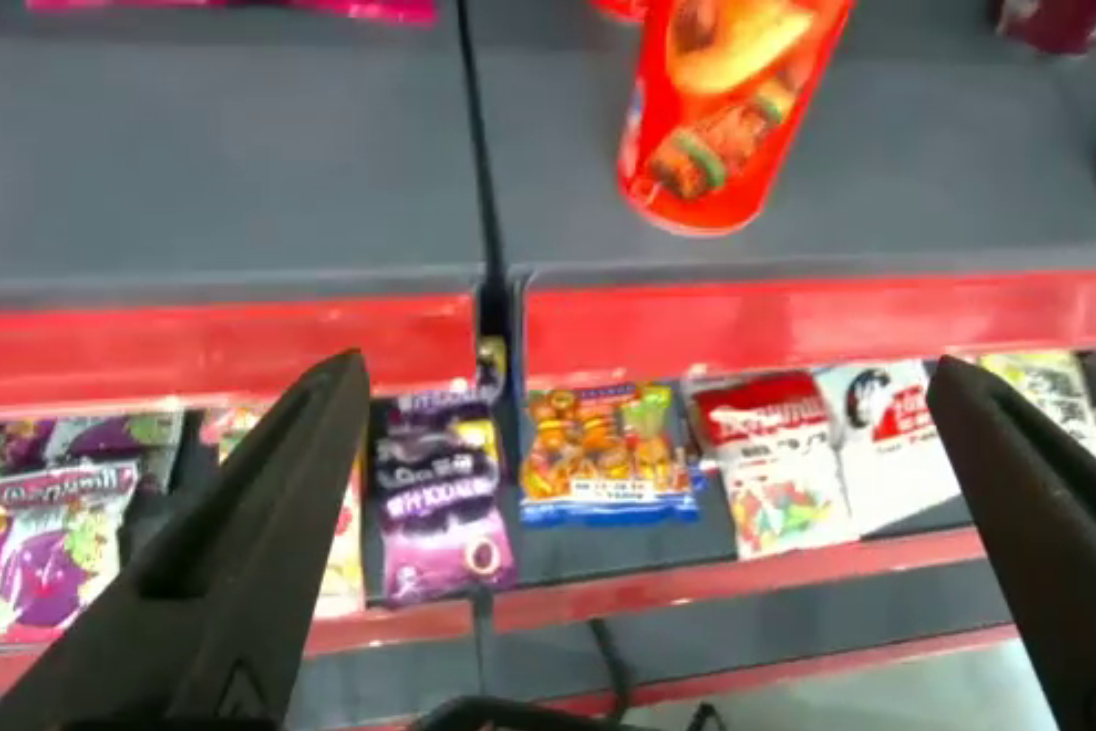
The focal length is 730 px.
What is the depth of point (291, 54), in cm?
31.5
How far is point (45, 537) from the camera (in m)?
0.57
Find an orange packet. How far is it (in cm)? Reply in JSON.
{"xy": [601, 452], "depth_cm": 66.2}
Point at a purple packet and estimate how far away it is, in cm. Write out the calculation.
Location: (435, 510)
Endpoints: (439, 432), (451, 595)
Apparent size = √((451 - 439)² + (595 - 432)²) = 163 px
True size ≈ 15.1 cm
Depth = focal length · true size / apparent size = 730 · 15.1 / 163 = 67.6 cm
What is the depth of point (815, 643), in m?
1.08
